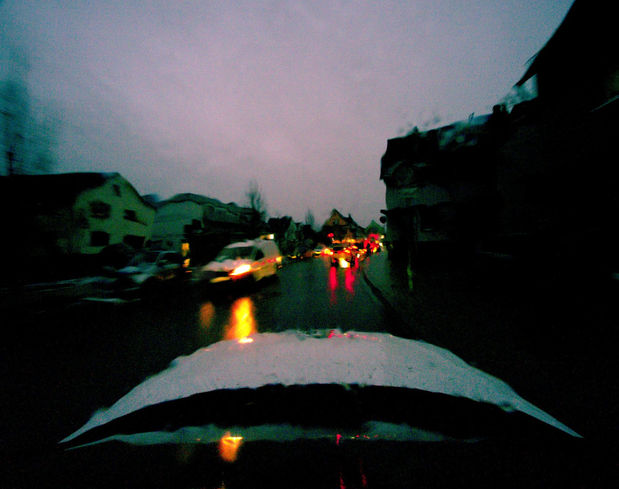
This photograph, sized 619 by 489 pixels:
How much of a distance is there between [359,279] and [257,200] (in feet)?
41.3

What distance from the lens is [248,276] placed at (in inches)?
335

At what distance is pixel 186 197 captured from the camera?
36593 millimetres

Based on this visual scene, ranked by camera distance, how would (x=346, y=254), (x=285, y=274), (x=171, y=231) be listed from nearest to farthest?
(x=285, y=274), (x=346, y=254), (x=171, y=231)

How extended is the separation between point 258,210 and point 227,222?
26.8 m

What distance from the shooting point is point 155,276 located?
27.6 ft

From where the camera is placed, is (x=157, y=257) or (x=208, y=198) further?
(x=208, y=198)

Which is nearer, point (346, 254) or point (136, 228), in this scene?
point (346, 254)

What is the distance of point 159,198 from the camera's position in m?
37.9

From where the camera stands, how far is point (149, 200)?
3862 centimetres

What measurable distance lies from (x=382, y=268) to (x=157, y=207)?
39543 mm

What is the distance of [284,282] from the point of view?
979 centimetres

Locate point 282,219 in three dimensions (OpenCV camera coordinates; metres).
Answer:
(-10.09, -7.52, 74.95)

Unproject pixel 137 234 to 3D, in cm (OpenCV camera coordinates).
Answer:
(-2075, -96, 2722)

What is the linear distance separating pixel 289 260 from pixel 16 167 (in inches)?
872

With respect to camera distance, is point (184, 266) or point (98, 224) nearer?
point (184, 266)

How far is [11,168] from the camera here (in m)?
5.59

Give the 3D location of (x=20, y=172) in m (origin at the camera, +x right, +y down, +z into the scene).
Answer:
(-6.98, -1.65, 5.51)

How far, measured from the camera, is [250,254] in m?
9.19

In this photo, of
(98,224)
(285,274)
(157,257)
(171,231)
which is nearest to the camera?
(157,257)

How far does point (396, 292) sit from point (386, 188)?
9.77ft

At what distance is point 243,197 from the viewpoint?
63.2 feet

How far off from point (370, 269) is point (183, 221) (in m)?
34.1
